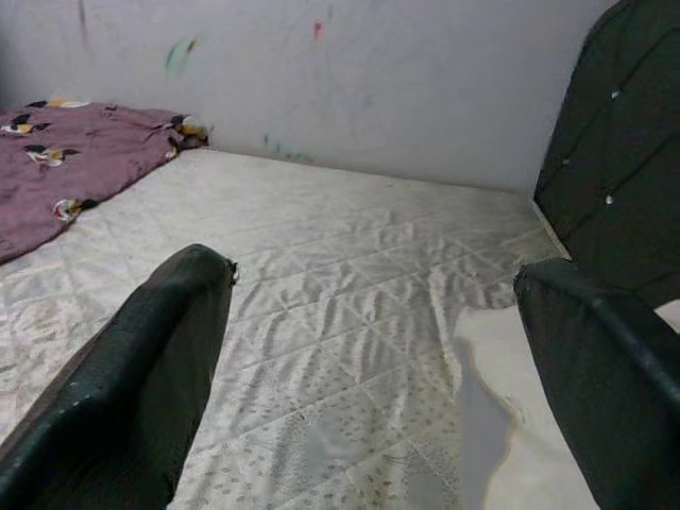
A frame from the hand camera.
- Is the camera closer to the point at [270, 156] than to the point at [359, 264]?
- nope
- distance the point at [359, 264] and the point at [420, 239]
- 7 inches or so.
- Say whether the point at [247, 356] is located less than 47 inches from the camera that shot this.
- yep
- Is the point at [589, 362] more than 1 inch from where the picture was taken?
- yep
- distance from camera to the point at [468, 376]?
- Around 21 inches.
